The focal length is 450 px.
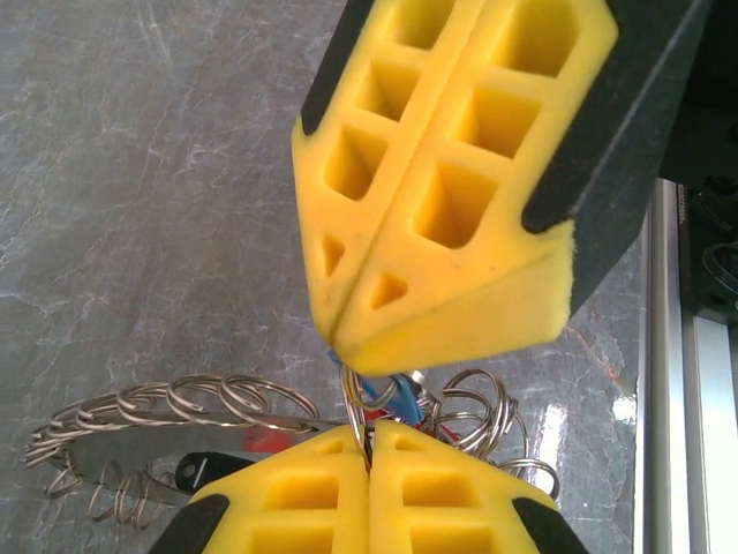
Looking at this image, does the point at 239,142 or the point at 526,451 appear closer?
the point at 526,451

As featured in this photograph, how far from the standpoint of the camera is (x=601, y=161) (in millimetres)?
52

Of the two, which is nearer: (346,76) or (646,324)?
(346,76)

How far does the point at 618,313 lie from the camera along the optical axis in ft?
0.959

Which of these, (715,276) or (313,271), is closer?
(313,271)

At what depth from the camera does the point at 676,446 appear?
0.825ft

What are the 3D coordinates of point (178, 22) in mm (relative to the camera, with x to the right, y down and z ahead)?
(-176, -243, 427)

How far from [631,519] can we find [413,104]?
0.255 m

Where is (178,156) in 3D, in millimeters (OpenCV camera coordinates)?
(-137, -90, 335)

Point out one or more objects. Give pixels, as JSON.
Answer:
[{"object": "keyring", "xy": [174, 406]}, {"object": "blue-tagged key", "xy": [403, 398]}, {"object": "thin metal ring", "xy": [355, 398]}]

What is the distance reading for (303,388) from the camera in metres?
0.250

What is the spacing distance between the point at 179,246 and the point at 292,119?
14.4cm

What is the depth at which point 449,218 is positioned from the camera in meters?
0.071

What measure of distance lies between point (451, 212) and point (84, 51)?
45.2 centimetres

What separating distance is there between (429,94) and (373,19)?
0.020 m

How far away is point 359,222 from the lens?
2.69 inches

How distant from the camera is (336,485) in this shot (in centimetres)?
7.0

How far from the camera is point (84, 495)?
0.214 m
